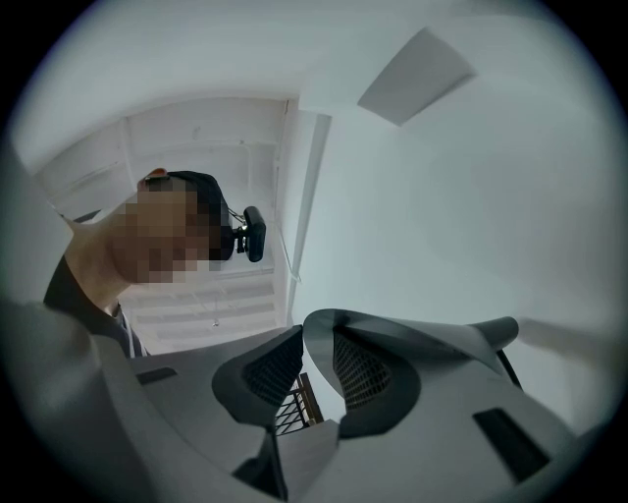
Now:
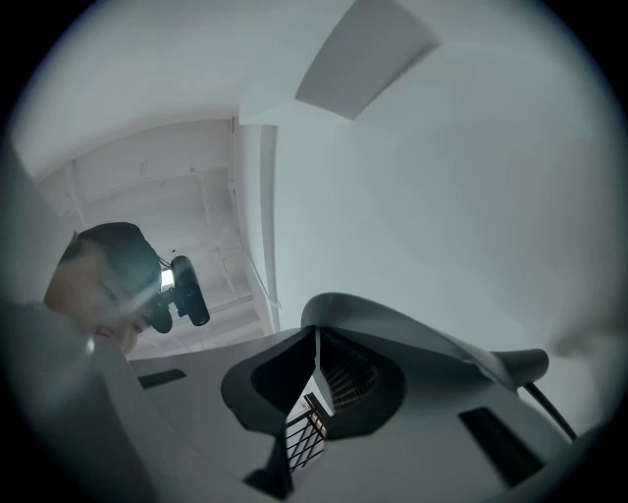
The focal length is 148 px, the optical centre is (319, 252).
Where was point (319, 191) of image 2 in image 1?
[361, 180]
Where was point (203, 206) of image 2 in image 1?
[246, 178]
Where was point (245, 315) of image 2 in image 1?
[262, 287]
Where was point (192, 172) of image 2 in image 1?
[242, 145]
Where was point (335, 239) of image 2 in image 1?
[366, 222]
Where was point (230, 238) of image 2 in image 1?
[265, 211]
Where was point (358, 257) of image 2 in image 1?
[383, 239]
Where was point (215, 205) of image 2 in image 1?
[257, 179]
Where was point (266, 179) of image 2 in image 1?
[314, 162]
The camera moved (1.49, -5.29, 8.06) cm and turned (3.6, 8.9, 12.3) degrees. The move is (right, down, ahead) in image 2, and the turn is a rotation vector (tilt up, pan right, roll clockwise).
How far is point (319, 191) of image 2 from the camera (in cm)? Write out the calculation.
Match in image 1: (361, 180)
Lens distortion: too large to triangulate
Estimated depth ≈ 38.8 cm
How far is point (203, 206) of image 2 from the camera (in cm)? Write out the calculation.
Match in image 1: (246, 178)
Lens distortion: too large to triangulate
Estimated depth ≈ 124.1 cm
